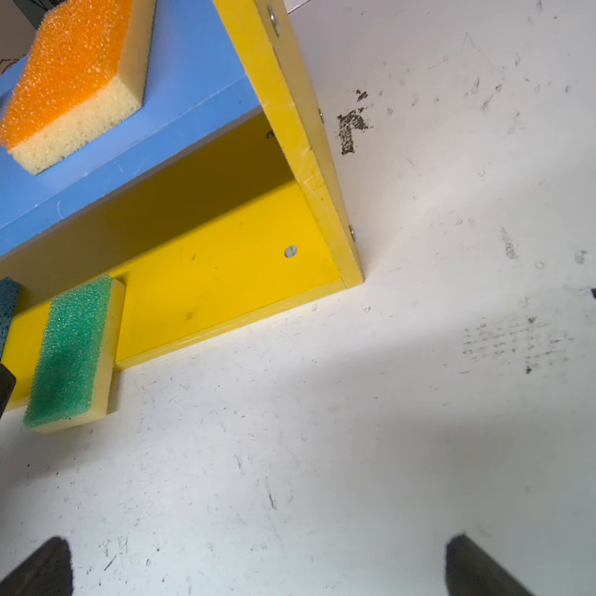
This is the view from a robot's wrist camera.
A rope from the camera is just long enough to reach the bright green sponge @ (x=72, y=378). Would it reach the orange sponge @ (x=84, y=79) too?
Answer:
Yes.
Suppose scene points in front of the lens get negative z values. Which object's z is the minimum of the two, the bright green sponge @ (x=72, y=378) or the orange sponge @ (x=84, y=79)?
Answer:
The bright green sponge.
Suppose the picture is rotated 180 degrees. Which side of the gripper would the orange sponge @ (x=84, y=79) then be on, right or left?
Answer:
Right.
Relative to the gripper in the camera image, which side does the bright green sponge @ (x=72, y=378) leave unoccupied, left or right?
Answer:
Right.
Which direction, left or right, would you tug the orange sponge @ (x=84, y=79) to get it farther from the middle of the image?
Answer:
Left.
